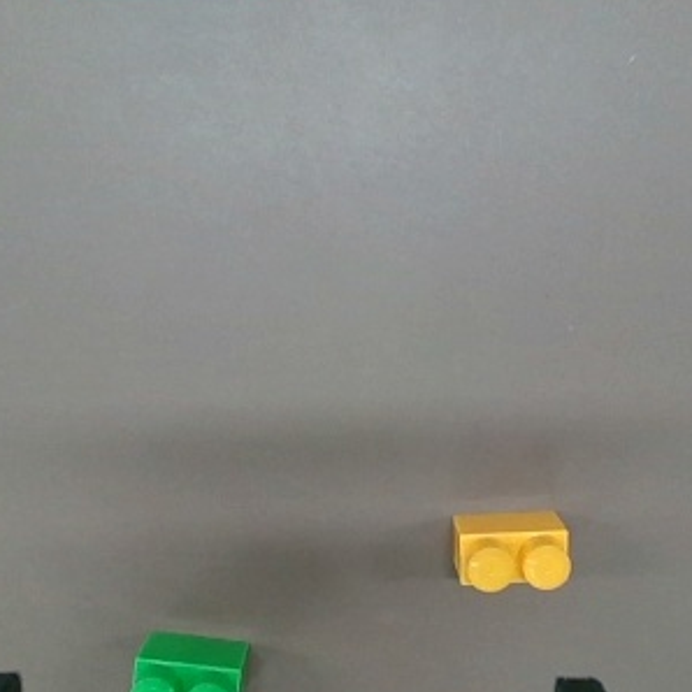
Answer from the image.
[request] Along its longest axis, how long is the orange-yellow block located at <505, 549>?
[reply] About 6.2 centimetres.
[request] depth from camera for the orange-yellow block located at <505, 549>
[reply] About 50.8 centimetres.
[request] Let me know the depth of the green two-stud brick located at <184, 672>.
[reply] About 52.6 centimetres.
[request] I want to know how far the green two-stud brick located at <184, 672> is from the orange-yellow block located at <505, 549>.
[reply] About 20.0 centimetres.
